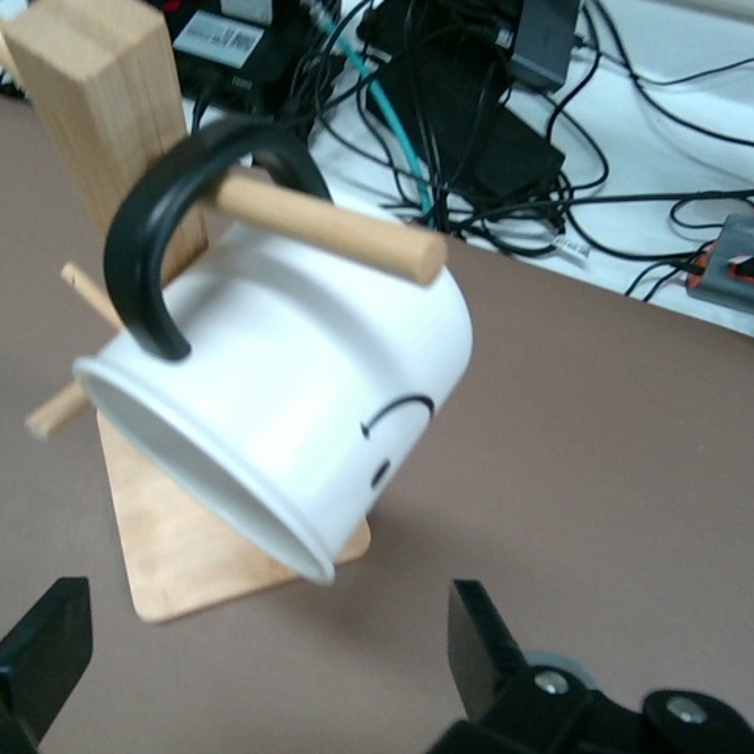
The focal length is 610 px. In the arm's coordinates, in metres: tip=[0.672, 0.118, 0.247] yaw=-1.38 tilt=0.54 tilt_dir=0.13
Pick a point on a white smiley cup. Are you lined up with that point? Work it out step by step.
White smiley cup: at (322, 362)
Going straight down, the gripper lands at: (282, 651)
Offset right in the picture ≈ 0.014 m
Offset up in the picture ≈ 0.054 m
Picture right, in the arm's axes = (cos(yaw), sin(yaw)) = (cos(-1.38), sin(-1.38)) = (0.190, -0.982)
Picture up, in the arm's axes = (-sin(yaw), cos(yaw)) = (0.982, 0.190)
Move = offset right × picture right + offset up × picture up = 0.014 × (0.190, -0.982) + 0.054 × (0.982, 0.190) = (0.056, -0.003) m
Target = tip + move = (0.672, 0.118) + (0.056, -0.003) = (0.728, 0.115) m
Distance to move = √(0.056² + (-0.003)²) = 0.056 m
Lined up (within 0.02 m)? 0.056 ≥ 0.02, so no
